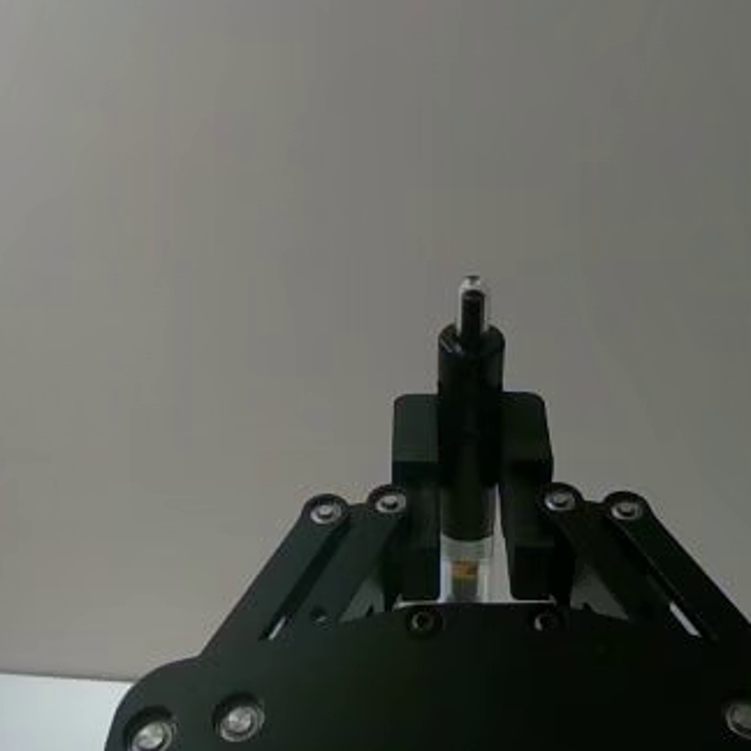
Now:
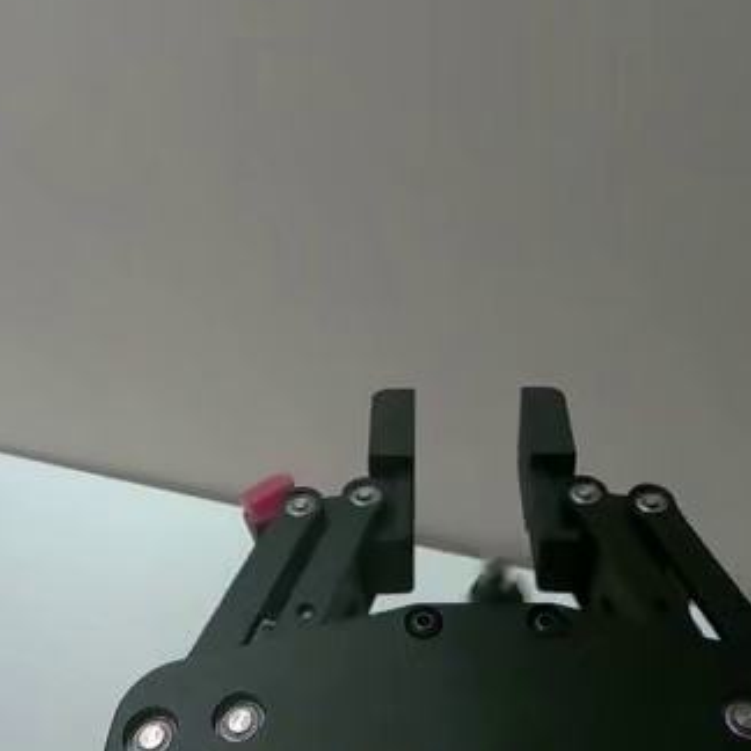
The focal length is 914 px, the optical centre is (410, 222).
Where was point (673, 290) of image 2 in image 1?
[674, 446]
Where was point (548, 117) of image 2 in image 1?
[541, 326]
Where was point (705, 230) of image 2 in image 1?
[684, 394]
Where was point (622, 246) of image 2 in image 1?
[624, 417]
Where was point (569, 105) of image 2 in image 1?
[554, 315]
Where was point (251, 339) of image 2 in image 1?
hidden
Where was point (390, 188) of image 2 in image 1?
hidden
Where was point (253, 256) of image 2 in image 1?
[340, 471]
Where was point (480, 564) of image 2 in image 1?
hidden
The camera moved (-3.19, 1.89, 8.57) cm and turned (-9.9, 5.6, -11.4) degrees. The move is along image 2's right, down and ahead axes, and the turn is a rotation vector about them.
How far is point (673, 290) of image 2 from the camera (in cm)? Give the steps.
Same point in image 1: (674, 446)
Lens distortion: small
Corrected for the turn = (674, 446) rotated by (9.9, -5.6, 11.4) degrees = (542, 318)
Parallax in x = 542 − 673 = -131 px
Pixels from centre = 542 − 410 = 132 px
Depth = (focal length × move right − pixels from centre × move ahead) / parallax = (914 × (-3.19) − 132 × 8.57) / (-131) = (-2915.66 − 1131.24) / (-131) = -4046.9 / (-131) = 30.9 cm
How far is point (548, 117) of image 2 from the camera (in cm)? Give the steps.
Same point in image 1: (541, 326)
Lens distortion: small
Corrected for the turn = (541, 326) rotated by (9.9, -5.6, 11.4) degrees = (443, 183)
Parallax in x = 443 − 548 = -105 px
Pixels from centre = 443 − 410 = 33 px
Depth = (focal length × move right − pixels from centre × move ahead) / parallax = (914 × (-3.19) − 33 × 8.57) / (-105) = (-2915.66 − 282.81) / (-105) = -3198.47 / (-105) = 30.5 cm
